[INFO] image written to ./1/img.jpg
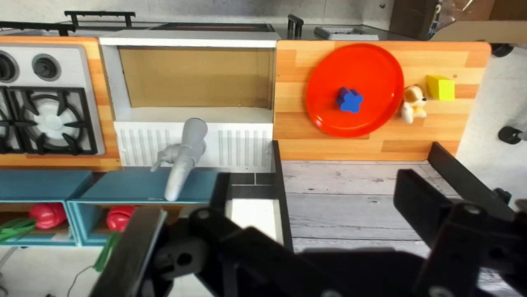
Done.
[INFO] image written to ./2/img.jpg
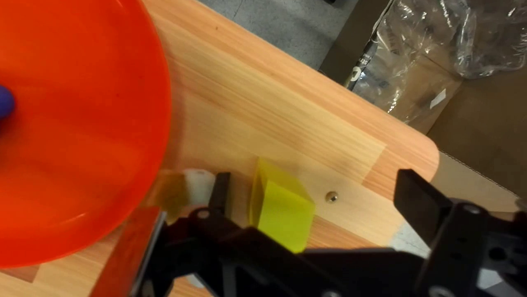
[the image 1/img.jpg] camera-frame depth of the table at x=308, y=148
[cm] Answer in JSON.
{"result_cm": 64.3}

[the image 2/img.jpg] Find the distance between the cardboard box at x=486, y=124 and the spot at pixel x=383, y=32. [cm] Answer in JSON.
{"result_cm": 31.8}

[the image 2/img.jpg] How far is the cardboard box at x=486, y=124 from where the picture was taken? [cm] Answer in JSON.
{"result_cm": 68.7}

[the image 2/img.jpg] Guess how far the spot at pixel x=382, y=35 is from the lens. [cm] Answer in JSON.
{"result_cm": 74.2}

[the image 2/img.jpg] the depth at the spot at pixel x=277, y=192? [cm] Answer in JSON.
{"result_cm": 15.1}

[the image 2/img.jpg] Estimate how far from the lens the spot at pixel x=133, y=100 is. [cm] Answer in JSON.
{"result_cm": 16.6}

